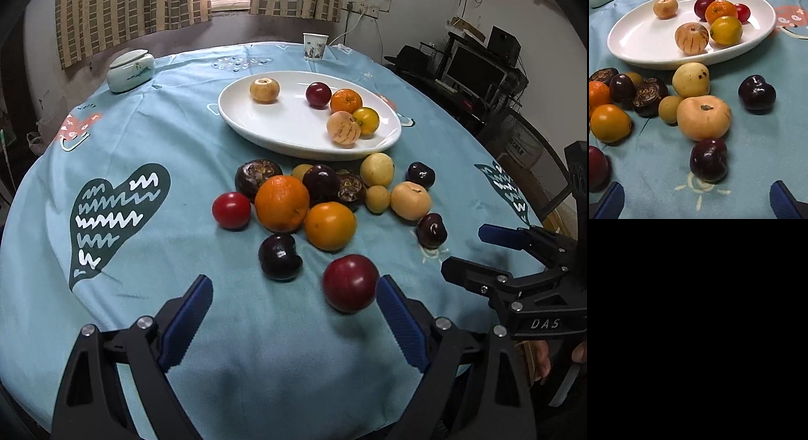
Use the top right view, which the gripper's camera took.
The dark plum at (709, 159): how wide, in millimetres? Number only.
28
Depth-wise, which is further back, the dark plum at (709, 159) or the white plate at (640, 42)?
white plate
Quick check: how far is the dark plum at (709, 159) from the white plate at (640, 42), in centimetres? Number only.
23.3
